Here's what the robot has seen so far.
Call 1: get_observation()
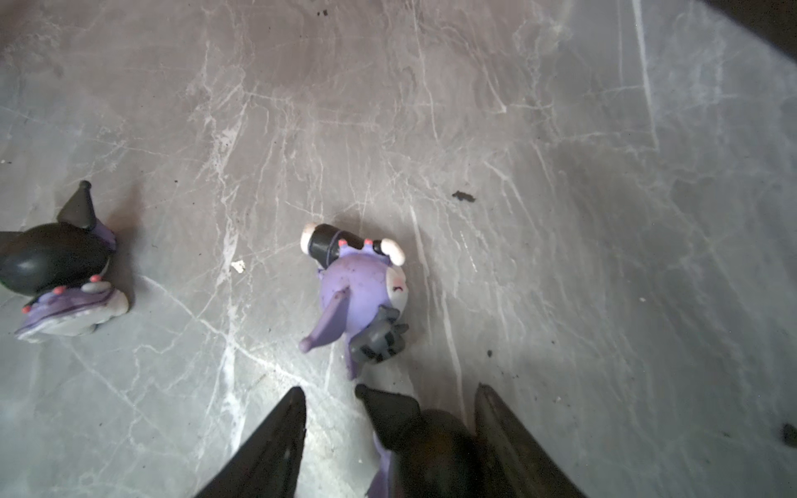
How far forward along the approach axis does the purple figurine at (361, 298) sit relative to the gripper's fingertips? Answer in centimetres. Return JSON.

{"estimate_cm": 1.6}

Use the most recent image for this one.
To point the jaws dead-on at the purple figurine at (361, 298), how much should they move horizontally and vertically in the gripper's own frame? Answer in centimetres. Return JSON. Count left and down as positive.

{"left_cm": 0.8, "down_cm": -2.7}

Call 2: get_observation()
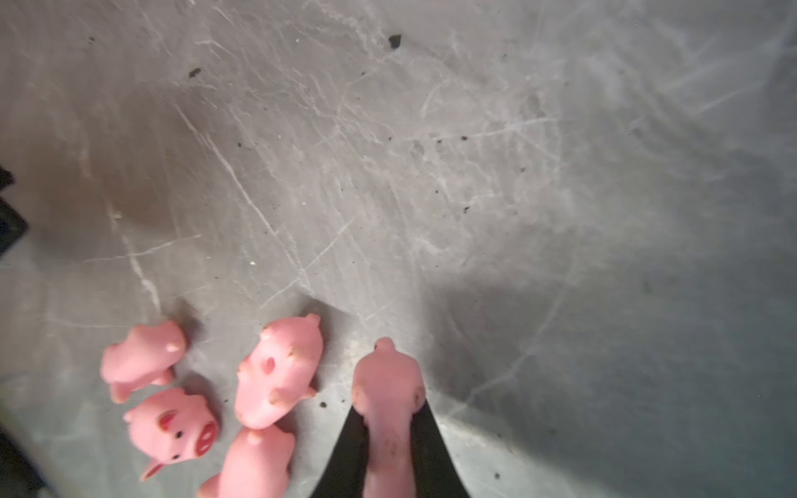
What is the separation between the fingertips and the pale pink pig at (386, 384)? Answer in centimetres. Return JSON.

{"estimate_cm": 1.9}

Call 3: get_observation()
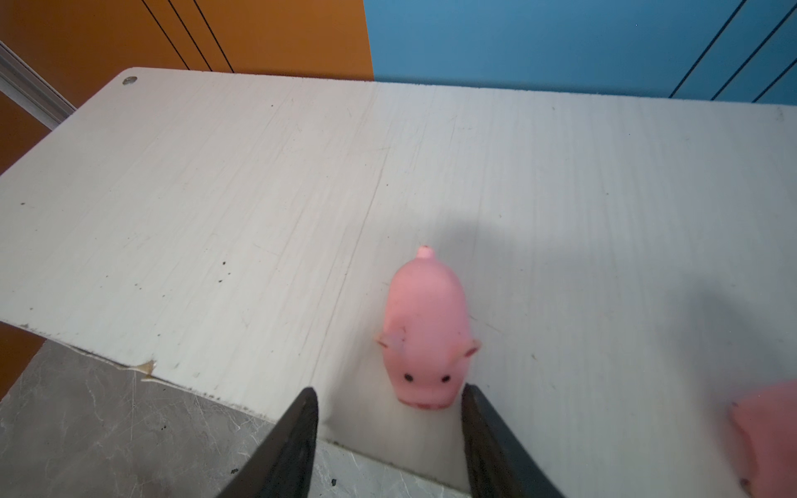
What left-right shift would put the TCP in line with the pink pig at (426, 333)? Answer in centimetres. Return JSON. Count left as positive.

{"left_cm": -1.3}

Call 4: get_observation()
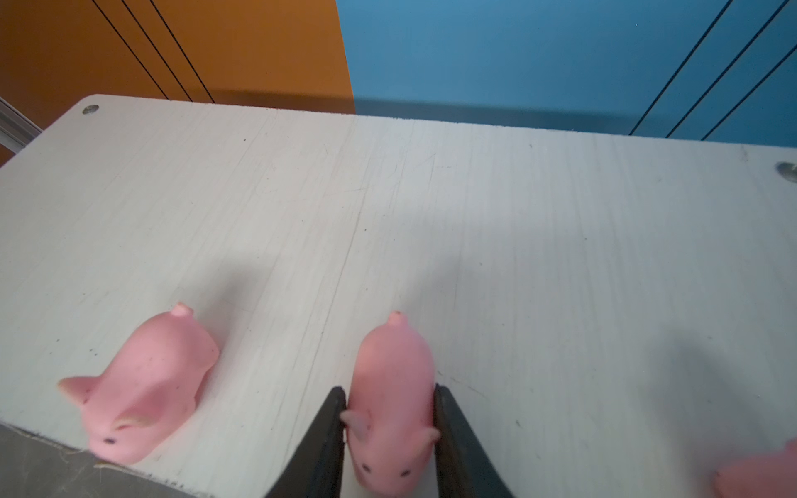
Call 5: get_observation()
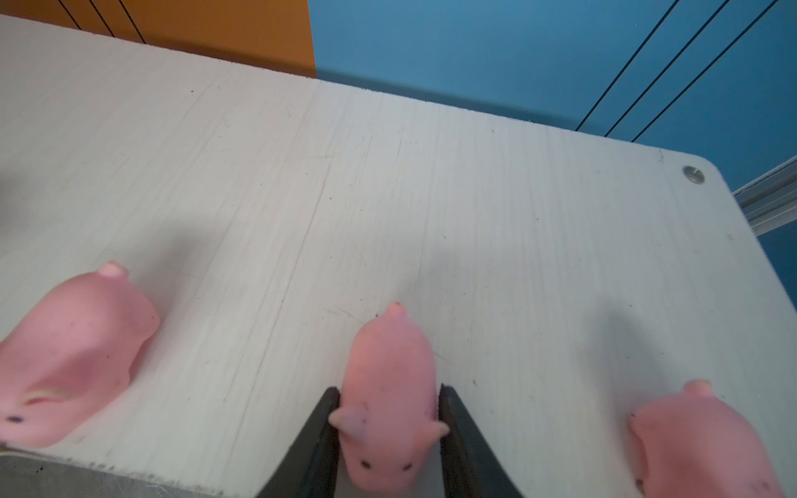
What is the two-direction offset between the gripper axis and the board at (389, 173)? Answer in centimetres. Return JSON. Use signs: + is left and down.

{"left_cm": -0.2, "down_cm": -5.0}

